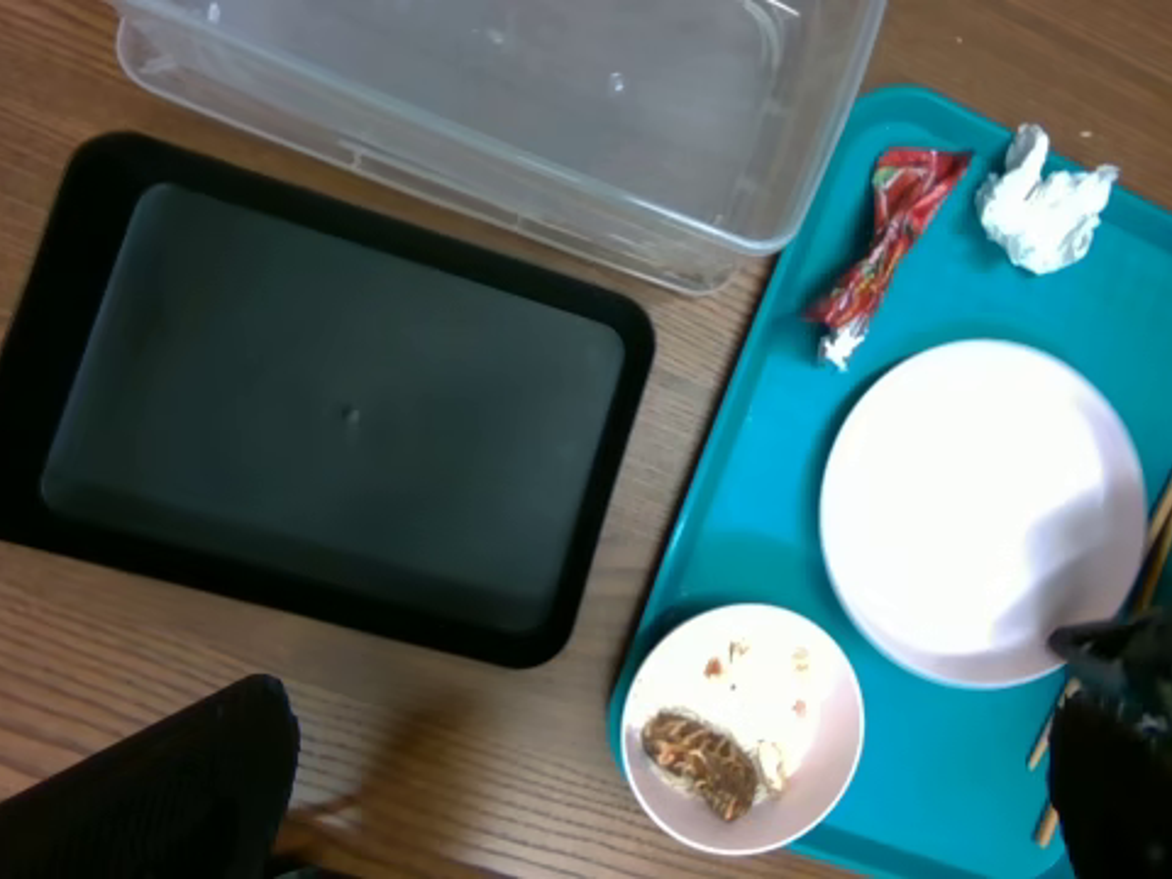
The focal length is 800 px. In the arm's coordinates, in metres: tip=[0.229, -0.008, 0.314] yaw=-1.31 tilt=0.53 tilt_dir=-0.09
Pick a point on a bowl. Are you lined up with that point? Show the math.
Bowl: pixel (731, 699)
Where the gripper would land: (550, 527)
Error right in the picture ≈ 0.093 m
Error up in the picture ≈ -0.088 m
Picture right, in the arm's axes = (cos(yaw), sin(yaw)) = (cos(-1.31), sin(-1.31)) = (0.258, -0.966)
Picture up, in the arm's axes = (-sin(yaw), cos(yaw)) = (0.966, 0.258)
Move = error right × picture right + error up × picture up = 0.093 × (0.258, -0.966) + (-0.088) × (0.966, 0.258) = (-0.061, -0.113) m
New position = tip + move = (0.229, -0.008) + (-0.061, -0.113) = (0.168, -0.121) m
Length of the move = √((-0.061)² + (-0.113)²) = 0.128 m
Lined up (within 0.02 m)? 0.128 ≥ 0.02, so no
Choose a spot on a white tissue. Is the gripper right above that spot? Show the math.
White tissue: pixel (1041, 211)
Where the gripper would land: (550, 527)
Error right in the picture ≈ 0.258 m
Error up in the picture ≈ 0.173 m
Picture right, in the arm's axes = (cos(yaw), sin(yaw)) = (cos(-1.31), sin(-1.31)) = (0.258, -0.966)
Picture up, in the arm's axes = (-sin(yaw), cos(yaw)) = (0.966, 0.258)
Move = error right × picture right + error up × picture up = 0.258 × (0.258, -0.966) + 0.173 × (0.966, 0.258) = (0.234, -0.205) m
New position = tip + move = (0.229, -0.008) + (0.234, -0.205) = (0.463, -0.213) m
Length of the move = √(0.234² + (-0.205)²) = 0.311 m
Lined up (within 0.02 m)? 0.311 ≥ 0.02, so no
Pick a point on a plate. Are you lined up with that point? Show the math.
Plate: pixel (980, 489)
Where the gripper would land: (550, 527)
Error right in the picture ≈ 0.241 m
Error up in the picture ≈ 0.022 m
Picture right, in the arm's axes = (cos(yaw), sin(yaw)) = (cos(-1.31), sin(-1.31)) = (0.258, -0.966)
Picture up, in the arm's axes = (-sin(yaw), cos(yaw)) = (0.966, 0.258)
Move = error right × picture right + error up × picture up = 0.241 × (0.258, -0.966) + 0.022 × (0.966, 0.258) = (0.083, -0.227) m
New position = tip + move = (0.229, -0.008) + (0.083, -0.227) = (0.312, -0.235) m
Length of the move = √(0.083² + (-0.227)²) = 0.242 m
Lined up (within 0.02 m)? 0.242 ≥ 0.02, so no
